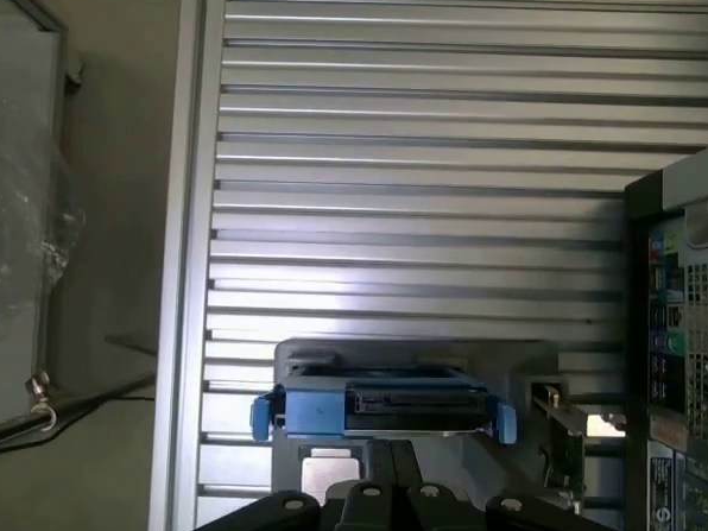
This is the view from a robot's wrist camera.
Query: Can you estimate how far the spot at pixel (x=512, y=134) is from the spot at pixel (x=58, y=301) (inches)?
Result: 49.9 inches
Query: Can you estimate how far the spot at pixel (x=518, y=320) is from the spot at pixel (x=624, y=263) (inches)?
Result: 3.8 inches
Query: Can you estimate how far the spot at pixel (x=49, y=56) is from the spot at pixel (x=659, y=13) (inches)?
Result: 54.1 inches
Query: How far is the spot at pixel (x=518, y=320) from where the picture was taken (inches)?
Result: Roughly 14.2 inches.
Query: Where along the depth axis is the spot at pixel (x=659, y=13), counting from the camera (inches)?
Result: Its depth is about 15.0 inches.
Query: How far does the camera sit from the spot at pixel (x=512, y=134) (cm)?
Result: Depth: 37.5 centimeters.
